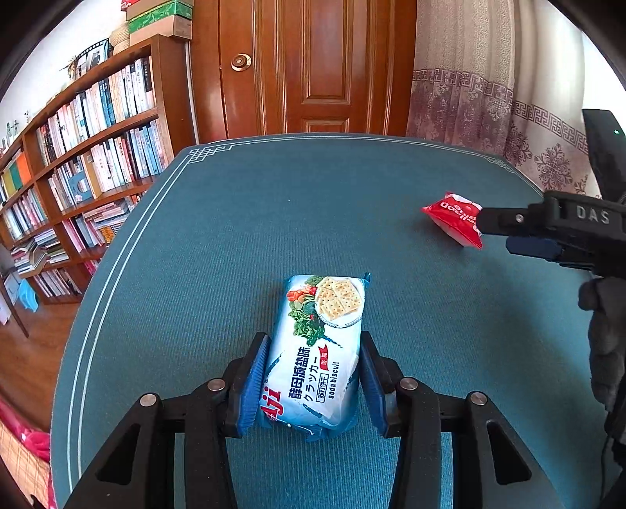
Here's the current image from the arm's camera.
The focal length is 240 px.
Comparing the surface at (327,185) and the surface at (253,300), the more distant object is the surface at (327,185).
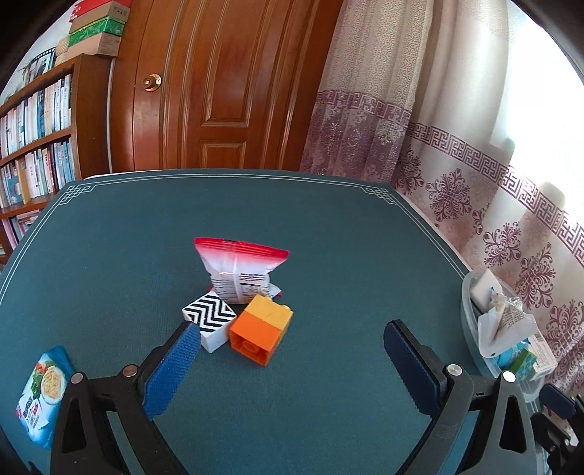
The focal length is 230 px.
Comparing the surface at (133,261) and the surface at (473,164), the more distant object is the surface at (473,164).
